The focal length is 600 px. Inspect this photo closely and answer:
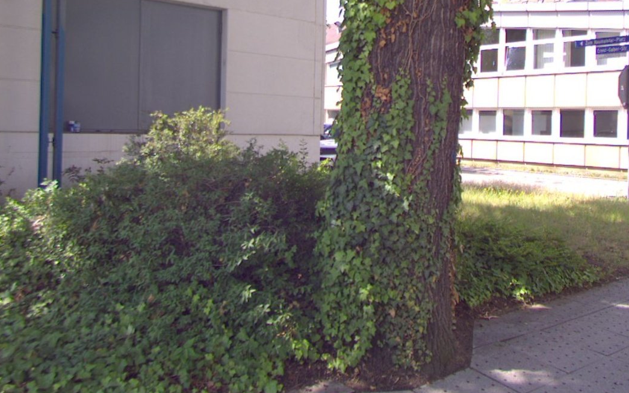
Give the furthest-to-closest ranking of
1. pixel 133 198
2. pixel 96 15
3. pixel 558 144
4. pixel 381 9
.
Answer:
pixel 558 144 → pixel 96 15 → pixel 133 198 → pixel 381 9

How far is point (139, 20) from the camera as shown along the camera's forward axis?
1002 centimetres

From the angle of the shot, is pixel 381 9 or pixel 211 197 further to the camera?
pixel 211 197

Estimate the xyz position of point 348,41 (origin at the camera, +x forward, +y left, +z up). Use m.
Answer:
(3.68, -0.22, 0.94)

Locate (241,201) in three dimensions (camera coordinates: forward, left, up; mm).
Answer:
(4470, 540, -28)

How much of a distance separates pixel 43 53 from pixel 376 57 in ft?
21.3

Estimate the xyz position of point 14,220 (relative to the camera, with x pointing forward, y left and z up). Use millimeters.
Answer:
(4866, 2385, -175)

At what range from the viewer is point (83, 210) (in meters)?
4.16

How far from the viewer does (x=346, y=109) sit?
11.8ft

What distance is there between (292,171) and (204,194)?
152 centimetres

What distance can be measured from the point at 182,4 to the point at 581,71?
16.4 meters

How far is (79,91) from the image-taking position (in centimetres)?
956

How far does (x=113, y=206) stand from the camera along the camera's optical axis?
3.91 metres

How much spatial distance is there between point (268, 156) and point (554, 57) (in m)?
20.6

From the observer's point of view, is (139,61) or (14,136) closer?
(14,136)

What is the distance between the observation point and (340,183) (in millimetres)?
3702

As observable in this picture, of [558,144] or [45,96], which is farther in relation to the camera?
[558,144]

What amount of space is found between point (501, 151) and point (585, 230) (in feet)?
54.4

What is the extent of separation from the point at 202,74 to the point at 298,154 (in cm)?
628

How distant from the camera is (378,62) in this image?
3533 mm

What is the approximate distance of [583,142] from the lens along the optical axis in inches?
833

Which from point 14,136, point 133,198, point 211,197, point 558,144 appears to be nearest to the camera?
point 133,198

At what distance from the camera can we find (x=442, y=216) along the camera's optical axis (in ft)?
26.4
